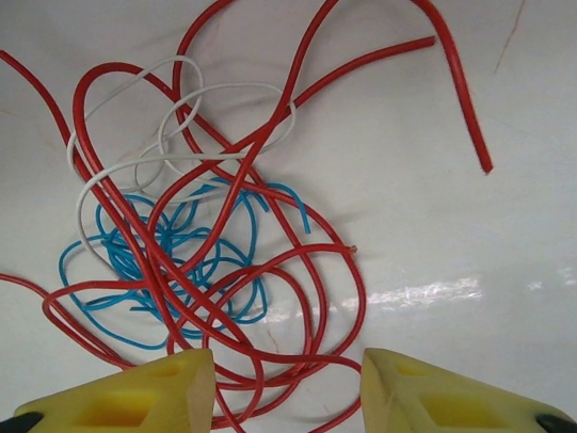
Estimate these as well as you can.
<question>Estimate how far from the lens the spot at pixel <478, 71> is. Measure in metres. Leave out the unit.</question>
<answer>0.149</answer>
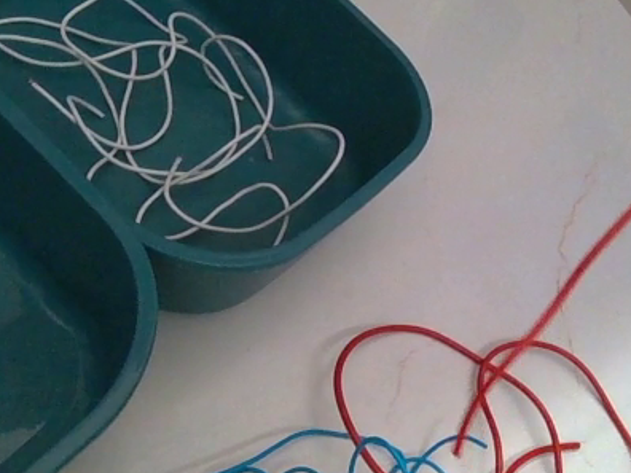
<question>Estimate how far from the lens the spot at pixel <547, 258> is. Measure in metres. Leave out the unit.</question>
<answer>0.352</answer>
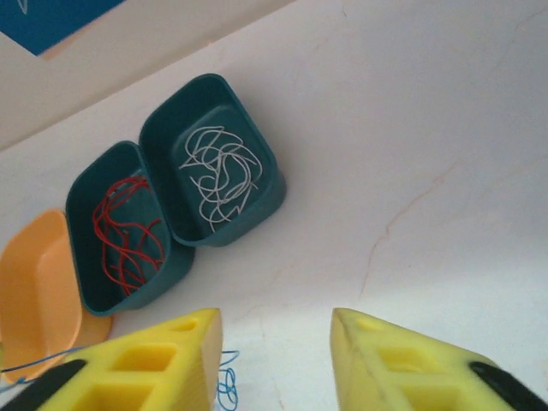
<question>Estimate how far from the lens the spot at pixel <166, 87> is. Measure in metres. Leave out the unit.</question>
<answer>0.620</answer>
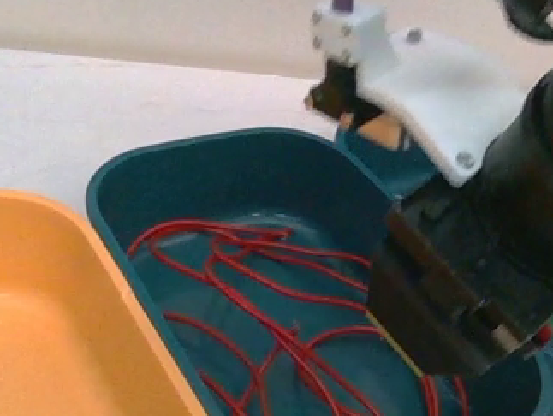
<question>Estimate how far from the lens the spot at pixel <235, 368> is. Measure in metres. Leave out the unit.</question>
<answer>0.358</answer>
